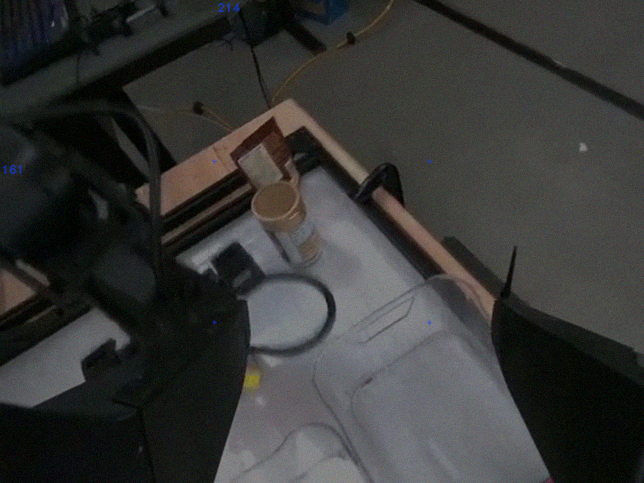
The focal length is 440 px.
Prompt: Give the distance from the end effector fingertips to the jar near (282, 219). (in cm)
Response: Something like 40.2cm.

